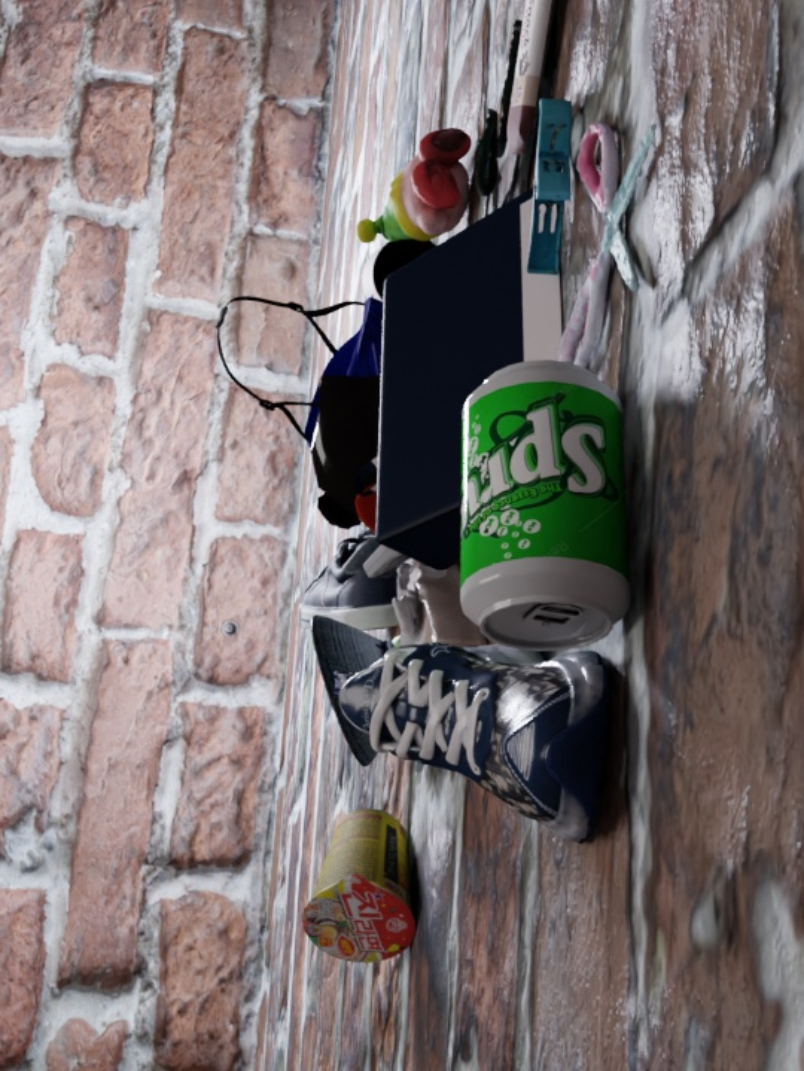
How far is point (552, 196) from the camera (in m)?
0.884
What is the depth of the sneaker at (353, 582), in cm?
146.9
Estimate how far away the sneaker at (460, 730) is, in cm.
78.6
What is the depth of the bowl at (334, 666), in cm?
116.4
